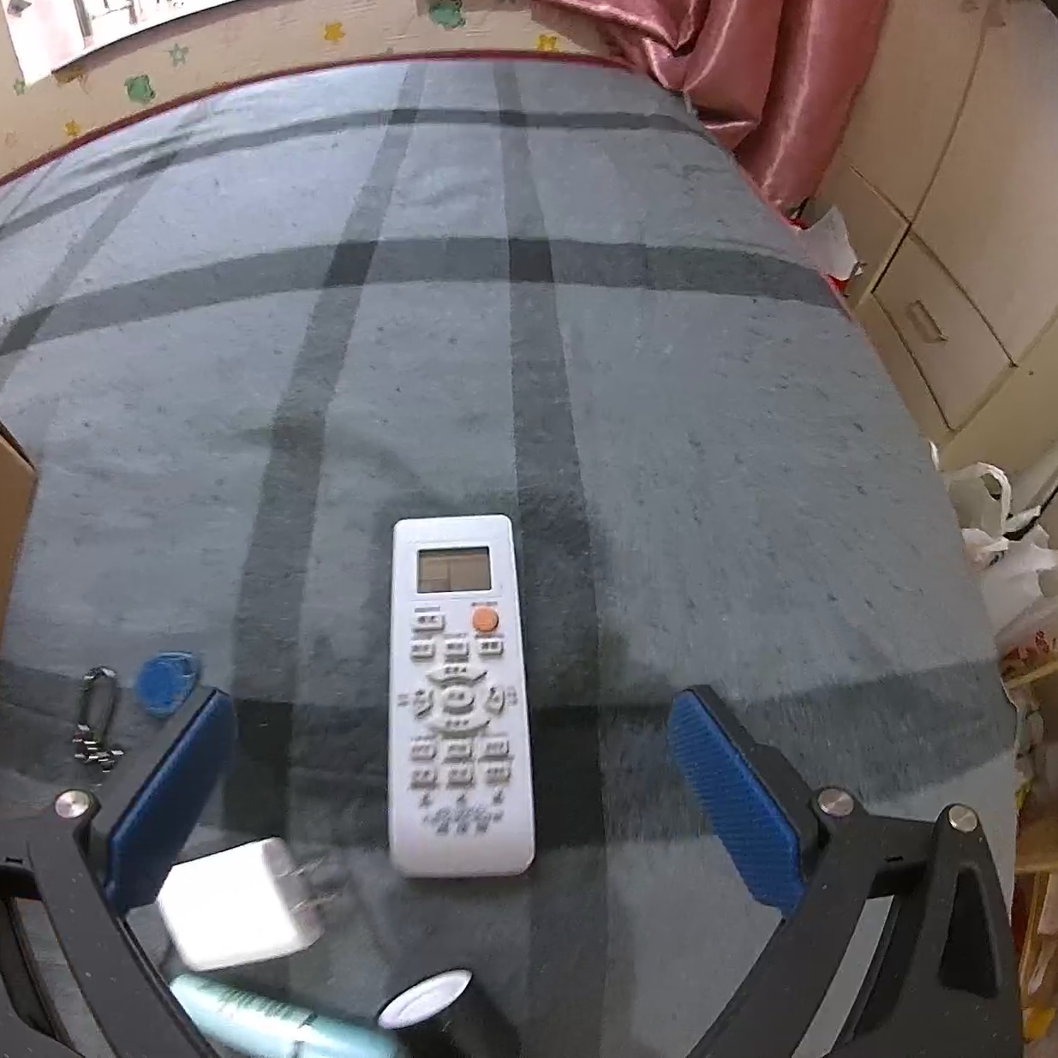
Prompt: If the two vertical halves of the frame changed places, would the metal keychain at x=92, y=746 be found to the left of the centre line?
A) no B) yes
Response: A)

Prompt: For the slowest grab of the white charger at x=240, y=905, should the gripper parked at the right or left edge of the picture be used?
A) right B) left
Response: A)

Prompt: If you cropped inward from the left edge of this photo, which would be cut off first, the metal keychain at x=92, y=746 or the white remote control at x=458, y=700?
A) the metal keychain B) the white remote control
Response: A)

Prompt: Which half of the photo, right or left, would you crop off to keep the white charger at x=240, y=905?
A) left B) right
Response: B)

